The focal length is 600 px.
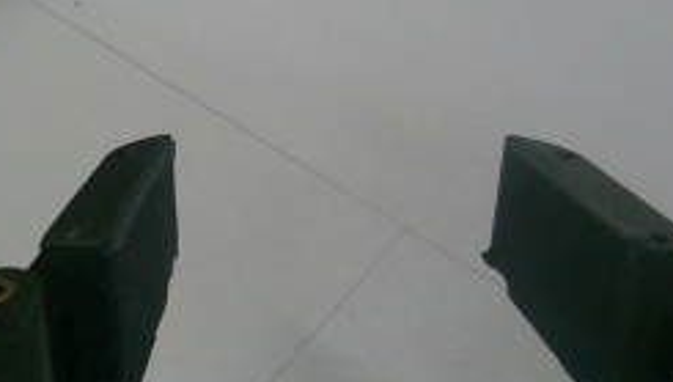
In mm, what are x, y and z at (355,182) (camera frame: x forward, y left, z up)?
(202, -6, 3)

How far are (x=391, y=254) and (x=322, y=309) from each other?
2.7 centimetres

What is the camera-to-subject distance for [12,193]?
20.8 cm

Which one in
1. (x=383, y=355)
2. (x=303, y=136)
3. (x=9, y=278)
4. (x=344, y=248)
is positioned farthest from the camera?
(x=303, y=136)

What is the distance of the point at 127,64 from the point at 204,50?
33mm

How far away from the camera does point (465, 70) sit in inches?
9.08

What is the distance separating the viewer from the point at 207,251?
18.9 centimetres

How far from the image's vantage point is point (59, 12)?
0.892 feet

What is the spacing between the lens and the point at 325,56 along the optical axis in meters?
0.24

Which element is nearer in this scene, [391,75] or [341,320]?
[341,320]

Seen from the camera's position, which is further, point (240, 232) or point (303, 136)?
point (303, 136)

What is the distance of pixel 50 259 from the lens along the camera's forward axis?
6.9 centimetres

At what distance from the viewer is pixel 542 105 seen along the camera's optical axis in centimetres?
21.7

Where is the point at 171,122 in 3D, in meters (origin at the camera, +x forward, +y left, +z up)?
(0.224, 0.064, 0.026)

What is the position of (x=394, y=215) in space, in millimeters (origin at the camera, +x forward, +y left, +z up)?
(193, -18, -8)

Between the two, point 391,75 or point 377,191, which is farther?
point 391,75

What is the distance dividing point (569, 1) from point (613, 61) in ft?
0.12

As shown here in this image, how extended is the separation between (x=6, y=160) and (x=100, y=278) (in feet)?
0.58

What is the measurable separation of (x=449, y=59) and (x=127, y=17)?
0.481 feet

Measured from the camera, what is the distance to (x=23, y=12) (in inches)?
10.80

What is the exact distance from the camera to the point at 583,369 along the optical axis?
83mm

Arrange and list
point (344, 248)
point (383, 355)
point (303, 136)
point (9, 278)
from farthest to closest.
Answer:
point (303, 136), point (344, 248), point (383, 355), point (9, 278)

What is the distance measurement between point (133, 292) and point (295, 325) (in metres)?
0.10
